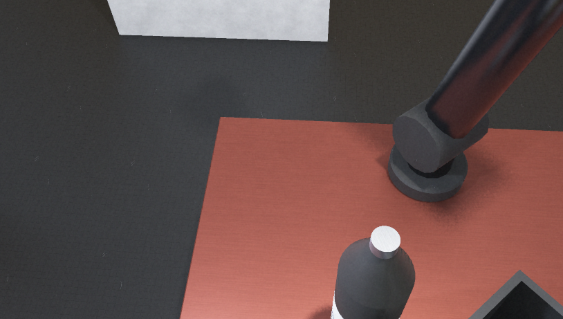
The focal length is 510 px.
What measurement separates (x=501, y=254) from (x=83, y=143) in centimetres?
143.7

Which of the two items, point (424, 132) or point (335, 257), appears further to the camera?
point (335, 257)

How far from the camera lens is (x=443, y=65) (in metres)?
1.981

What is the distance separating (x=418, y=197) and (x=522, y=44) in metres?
0.367

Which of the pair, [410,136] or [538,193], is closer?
[410,136]

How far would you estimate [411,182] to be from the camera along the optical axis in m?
0.894

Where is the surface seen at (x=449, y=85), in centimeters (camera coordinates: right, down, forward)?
(23.9, -10.5, 72.4)

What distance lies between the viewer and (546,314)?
2.080 feet

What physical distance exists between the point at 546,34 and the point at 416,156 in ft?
1.013

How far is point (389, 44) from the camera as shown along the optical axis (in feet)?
6.763

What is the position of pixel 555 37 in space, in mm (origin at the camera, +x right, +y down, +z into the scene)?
(1105, -492, 2059)

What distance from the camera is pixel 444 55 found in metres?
2.016

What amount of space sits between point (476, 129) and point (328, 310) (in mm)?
373

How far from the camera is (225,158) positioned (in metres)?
0.981

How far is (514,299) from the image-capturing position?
2.202 ft

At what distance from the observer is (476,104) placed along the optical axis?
0.712 metres

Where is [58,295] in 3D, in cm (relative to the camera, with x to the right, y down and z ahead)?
(-63.4, 38.8, 146.0)

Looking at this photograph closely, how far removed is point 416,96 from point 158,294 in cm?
113.3

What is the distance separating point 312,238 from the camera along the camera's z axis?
2.864 ft

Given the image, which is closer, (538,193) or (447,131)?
(447,131)

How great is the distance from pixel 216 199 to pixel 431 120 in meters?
0.398

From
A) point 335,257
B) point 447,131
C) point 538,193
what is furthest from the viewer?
point 538,193

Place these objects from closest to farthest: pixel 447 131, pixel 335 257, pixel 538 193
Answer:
pixel 447 131 → pixel 335 257 → pixel 538 193
